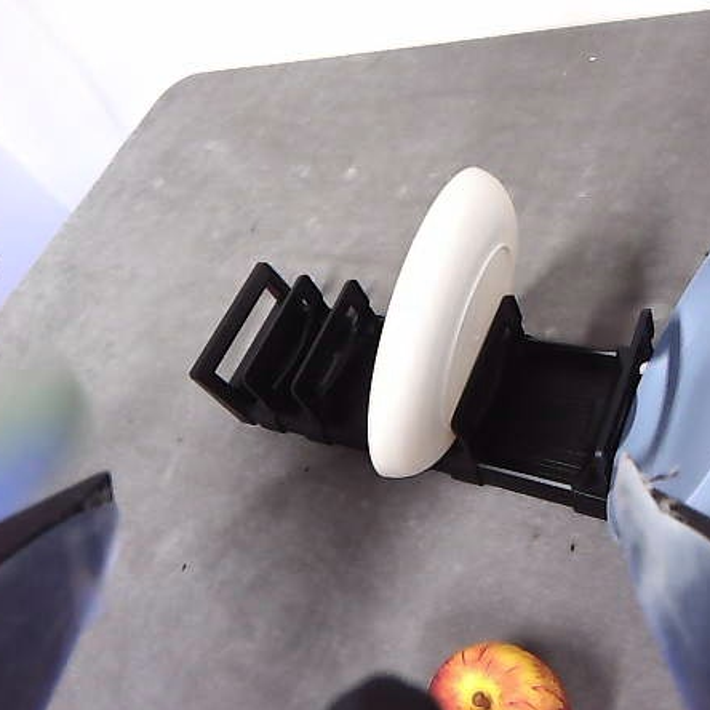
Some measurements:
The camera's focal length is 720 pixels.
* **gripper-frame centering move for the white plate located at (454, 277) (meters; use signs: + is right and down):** [+0.042, +0.025]
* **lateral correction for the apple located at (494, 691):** right
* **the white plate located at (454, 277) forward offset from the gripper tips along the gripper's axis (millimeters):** 245
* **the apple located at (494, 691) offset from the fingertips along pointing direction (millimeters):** 163
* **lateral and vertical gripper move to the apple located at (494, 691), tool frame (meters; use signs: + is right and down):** [+0.061, +0.218]
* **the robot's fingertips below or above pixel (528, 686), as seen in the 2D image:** above
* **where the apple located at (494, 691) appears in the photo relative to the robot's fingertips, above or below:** below
